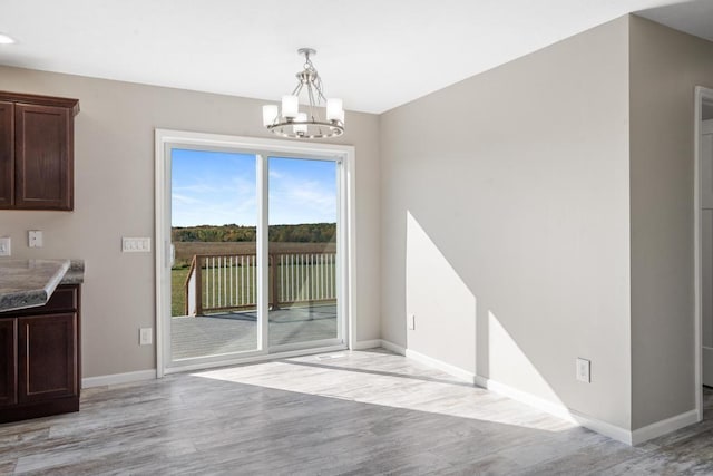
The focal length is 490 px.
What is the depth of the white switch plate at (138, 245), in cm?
403.1
